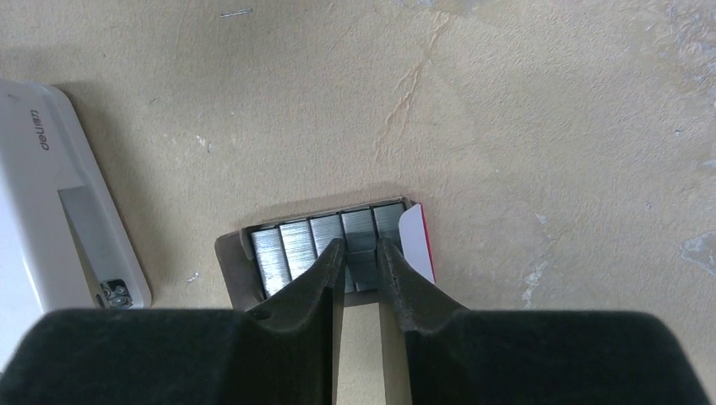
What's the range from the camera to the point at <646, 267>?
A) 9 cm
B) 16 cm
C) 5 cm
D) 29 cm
B
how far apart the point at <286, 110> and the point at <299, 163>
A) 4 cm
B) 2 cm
B
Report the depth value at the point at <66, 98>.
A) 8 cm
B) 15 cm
B
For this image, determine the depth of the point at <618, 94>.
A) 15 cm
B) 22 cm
A
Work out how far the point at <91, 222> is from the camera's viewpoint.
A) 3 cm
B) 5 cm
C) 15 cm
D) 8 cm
C
